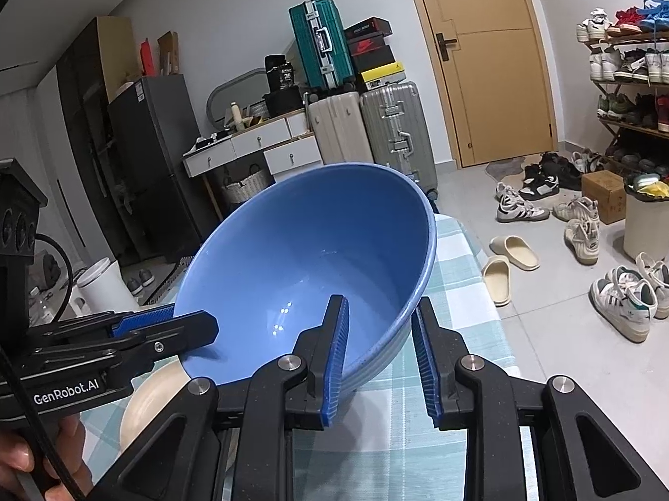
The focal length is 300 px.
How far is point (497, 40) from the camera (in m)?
2.08
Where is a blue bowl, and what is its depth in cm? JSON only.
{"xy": [352, 229], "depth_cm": 23.0}
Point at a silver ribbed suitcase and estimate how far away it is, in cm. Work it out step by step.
Position in the image: (393, 113)
Edges: (372, 151), (429, 137)
Apparent span = sqrt((429 - 372)^2 + (151 - 137)^2) = 59 px
Actual span: about 39.3 cm
Distance = focal length * actual span / apparent span = 300 * 39.3 / 59 = 199.8 cm
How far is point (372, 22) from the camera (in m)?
1.76
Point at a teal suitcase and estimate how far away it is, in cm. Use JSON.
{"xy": [319, 31], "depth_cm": 166.4}
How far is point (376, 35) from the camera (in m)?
1.81
